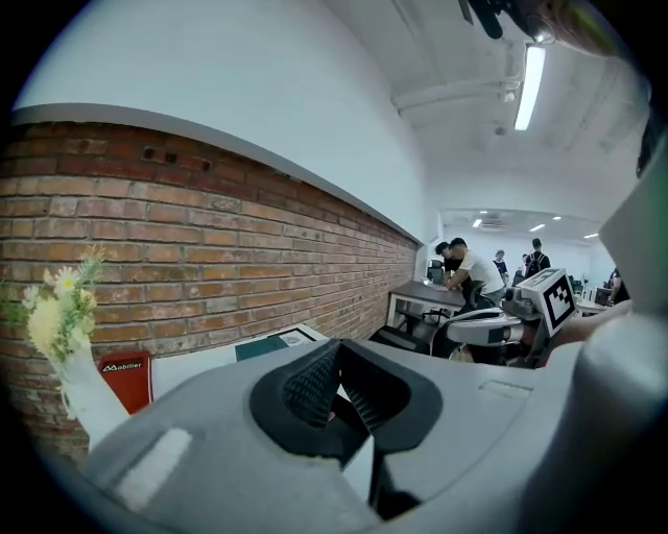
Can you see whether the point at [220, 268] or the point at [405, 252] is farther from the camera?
the point at [405, 252]
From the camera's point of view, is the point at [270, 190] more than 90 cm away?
No
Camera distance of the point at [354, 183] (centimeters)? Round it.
Somewhere near 78 cm.
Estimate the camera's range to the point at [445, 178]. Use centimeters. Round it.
Roughly 231 cm.
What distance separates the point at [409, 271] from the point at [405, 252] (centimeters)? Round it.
Estimated: 47 cm.
